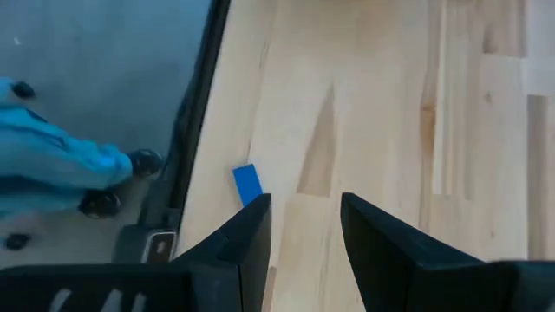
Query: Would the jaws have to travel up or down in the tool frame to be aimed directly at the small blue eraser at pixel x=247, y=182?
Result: down
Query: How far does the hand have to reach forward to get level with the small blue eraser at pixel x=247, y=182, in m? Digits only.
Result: 0.142
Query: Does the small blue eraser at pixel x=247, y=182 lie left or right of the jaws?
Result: left
